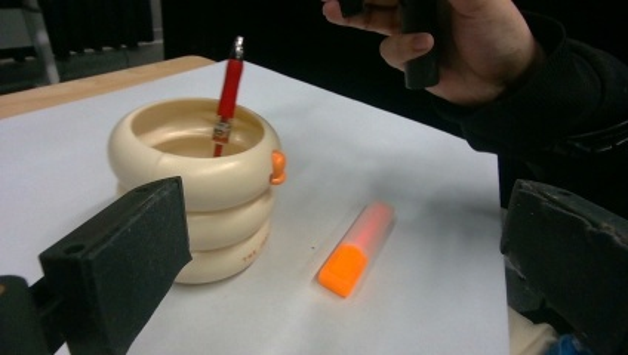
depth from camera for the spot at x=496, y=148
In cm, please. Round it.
26
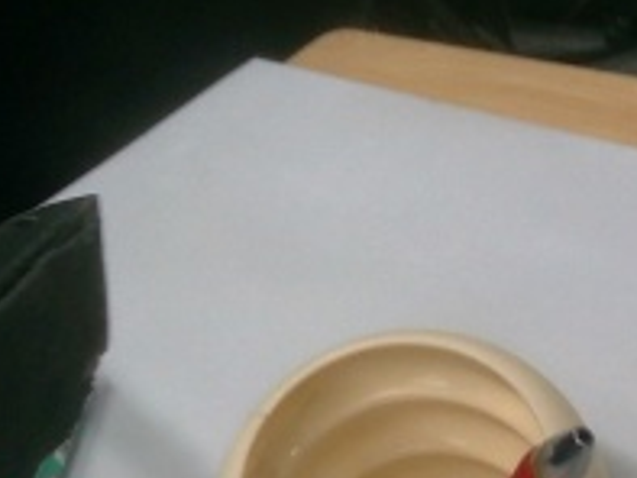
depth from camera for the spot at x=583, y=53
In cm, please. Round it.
155
